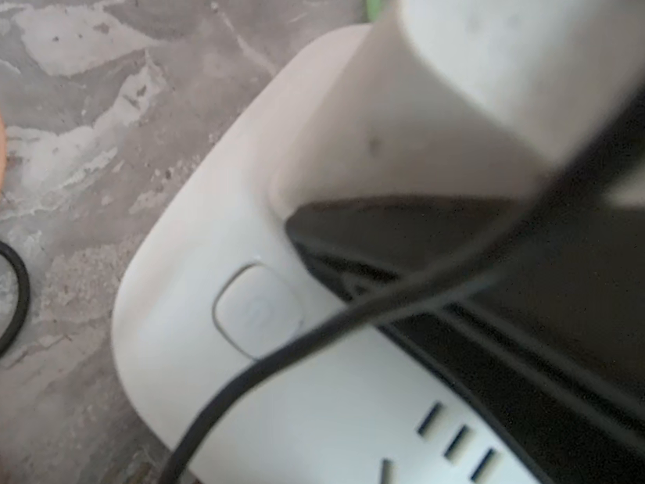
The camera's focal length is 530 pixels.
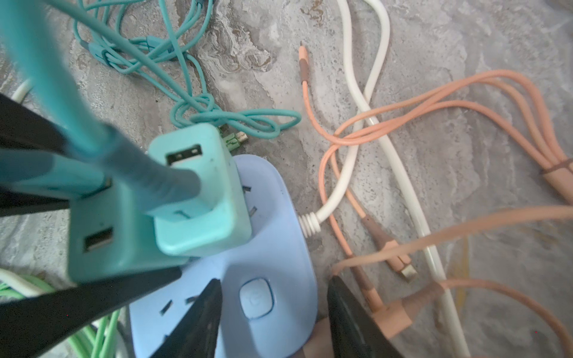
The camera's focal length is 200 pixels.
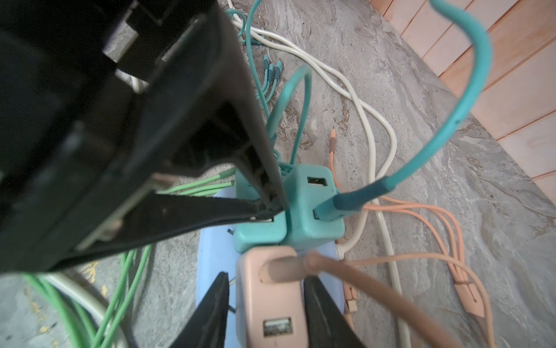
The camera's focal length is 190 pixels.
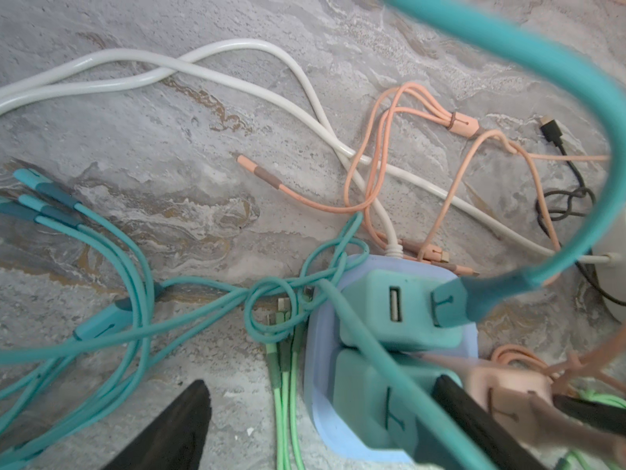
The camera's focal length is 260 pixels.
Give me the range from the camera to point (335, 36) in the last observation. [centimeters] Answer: 22.5 centimeters.
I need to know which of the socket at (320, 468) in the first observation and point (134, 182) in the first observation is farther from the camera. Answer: Point (134, 182) in the first observation is more distant.
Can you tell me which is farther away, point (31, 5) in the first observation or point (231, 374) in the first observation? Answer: Point (31, 5) in the first observation, it's more distant.
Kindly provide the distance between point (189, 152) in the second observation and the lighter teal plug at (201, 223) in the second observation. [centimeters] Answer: Around 2.3 centimeters, point to point.
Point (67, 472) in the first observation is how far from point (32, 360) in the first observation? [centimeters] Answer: About 2.6 centimeters.
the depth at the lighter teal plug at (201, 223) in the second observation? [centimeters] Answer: 6.1 centimeters from the camera.
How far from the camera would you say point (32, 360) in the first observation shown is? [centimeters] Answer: Estimated at 11.1 centimeters.
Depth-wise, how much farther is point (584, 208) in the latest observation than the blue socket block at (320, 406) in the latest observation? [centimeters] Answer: 11.6 centimeters, approximately.
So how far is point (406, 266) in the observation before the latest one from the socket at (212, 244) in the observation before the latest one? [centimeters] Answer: About 17.5 centimeters.
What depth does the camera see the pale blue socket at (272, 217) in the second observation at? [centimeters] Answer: Close to 10.5 centimeters.
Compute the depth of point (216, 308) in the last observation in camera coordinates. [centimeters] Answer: Approximately 15.7 centimeters.
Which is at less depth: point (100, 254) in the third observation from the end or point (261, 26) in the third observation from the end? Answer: Should be point (100, 254) in the third observation from the end.
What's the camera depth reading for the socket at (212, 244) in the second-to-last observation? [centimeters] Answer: Looks like 12.8 centimeters.
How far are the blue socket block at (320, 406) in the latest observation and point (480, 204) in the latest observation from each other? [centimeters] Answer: Somewhere around 19.1 centimeters.
